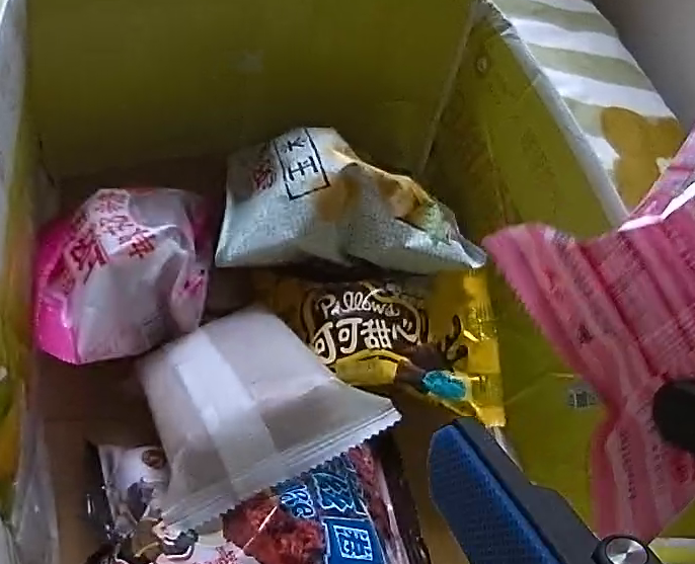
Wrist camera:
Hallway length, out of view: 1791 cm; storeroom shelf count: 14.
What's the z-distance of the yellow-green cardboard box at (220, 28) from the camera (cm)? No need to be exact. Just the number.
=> 30
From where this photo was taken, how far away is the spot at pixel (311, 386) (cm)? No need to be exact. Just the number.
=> 23
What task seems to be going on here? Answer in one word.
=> Packing
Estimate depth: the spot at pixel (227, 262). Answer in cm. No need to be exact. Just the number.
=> 28
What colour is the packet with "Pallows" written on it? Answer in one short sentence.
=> The packet is yellow with a dark brown label.
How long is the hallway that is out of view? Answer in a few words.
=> 1791 cm
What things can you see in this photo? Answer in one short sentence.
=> There are several snack packets in an open box, a pink wrapper, part of a blue and black gripper, and some patterned fabric.
